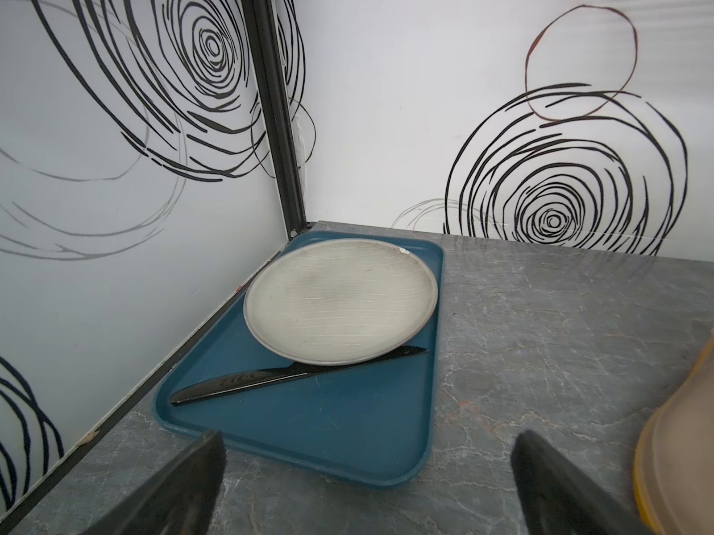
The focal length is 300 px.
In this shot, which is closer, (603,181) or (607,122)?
(607,122)

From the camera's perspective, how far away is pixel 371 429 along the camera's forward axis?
0.725ft

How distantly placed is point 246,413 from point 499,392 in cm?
20.4

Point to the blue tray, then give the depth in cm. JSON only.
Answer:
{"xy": [315, 463], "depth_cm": 20.4}

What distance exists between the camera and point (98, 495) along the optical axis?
0.666ft

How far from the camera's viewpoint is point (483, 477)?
19.2 centimetres

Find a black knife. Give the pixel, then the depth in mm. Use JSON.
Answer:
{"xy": [269, 382], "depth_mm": 257}

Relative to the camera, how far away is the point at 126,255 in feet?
1.016

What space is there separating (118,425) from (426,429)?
0.783ft

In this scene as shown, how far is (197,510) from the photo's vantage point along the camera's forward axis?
0.272 feet

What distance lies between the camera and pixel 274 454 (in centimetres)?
20.5

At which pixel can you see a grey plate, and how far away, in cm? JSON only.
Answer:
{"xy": [341, 301], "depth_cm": 32.6}

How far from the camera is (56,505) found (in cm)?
20.0

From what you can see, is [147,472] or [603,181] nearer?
[147,472]

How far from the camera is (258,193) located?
486 mm

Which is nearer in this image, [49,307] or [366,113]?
[49,307]

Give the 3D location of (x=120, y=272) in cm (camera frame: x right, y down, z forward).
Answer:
(-23.2, 0.5, 30.5)

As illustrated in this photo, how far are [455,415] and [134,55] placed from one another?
42.2cm

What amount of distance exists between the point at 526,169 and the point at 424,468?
409 millimetres

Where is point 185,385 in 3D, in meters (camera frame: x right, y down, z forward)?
(-0.145, 0.094, 0.260)
